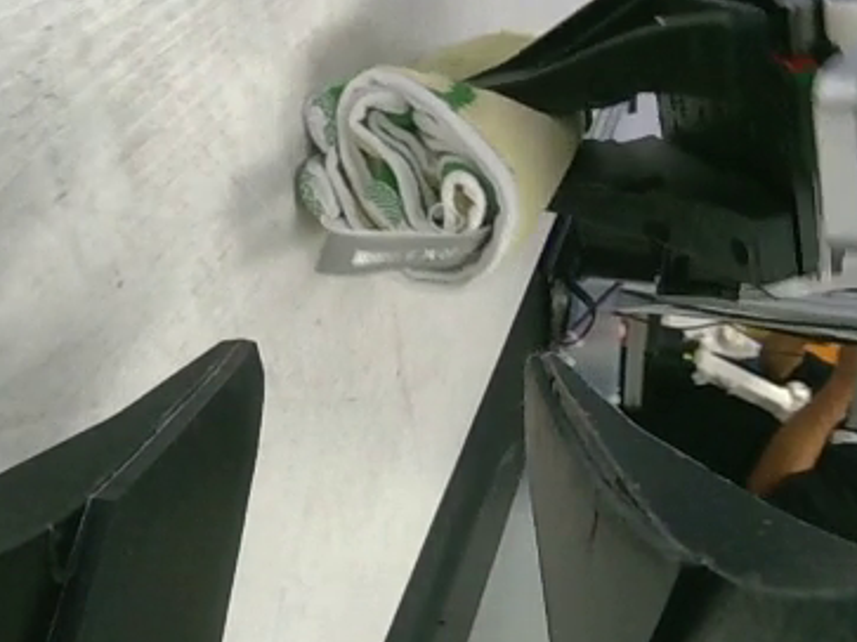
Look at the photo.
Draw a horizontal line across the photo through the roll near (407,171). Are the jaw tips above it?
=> no
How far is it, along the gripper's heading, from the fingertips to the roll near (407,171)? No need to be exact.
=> 94 mm
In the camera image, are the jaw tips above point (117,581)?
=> yes
